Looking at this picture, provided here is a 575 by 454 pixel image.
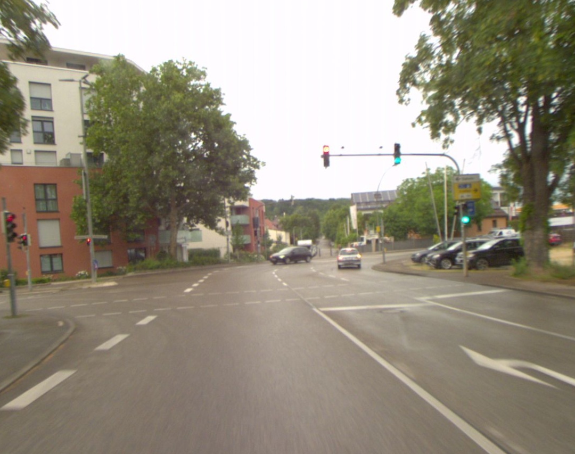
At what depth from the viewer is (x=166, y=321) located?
11999mm

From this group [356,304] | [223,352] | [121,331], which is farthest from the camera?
[356,304]

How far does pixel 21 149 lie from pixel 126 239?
468 inches

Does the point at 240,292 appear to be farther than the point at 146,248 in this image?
No

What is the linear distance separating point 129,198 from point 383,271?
19.6m

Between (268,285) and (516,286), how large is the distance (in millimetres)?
10279

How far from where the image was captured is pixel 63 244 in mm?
38946

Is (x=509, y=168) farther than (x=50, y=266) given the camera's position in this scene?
No

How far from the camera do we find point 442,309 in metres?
12.6

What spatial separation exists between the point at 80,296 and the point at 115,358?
1427 centimetres

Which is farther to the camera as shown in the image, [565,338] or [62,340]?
[62,340]

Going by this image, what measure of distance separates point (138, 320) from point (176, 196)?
27.3 m

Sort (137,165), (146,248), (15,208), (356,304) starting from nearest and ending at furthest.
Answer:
(356,304)
(137,165)
(15,208)
(146,248)

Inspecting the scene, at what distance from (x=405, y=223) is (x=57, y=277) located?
136 feet

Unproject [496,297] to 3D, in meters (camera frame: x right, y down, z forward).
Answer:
(6.17, 2.14, 14.73)

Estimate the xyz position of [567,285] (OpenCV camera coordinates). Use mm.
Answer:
(9257, 2001, 16625)

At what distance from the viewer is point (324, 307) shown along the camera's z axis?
1409 cm

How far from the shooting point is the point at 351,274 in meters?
27.6

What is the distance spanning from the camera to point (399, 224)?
205 feet

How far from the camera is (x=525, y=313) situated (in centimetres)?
1152

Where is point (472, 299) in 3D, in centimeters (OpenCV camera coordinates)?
(542, 218, 1456)

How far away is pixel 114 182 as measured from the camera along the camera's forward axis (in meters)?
36.0

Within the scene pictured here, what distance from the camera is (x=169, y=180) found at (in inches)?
1322
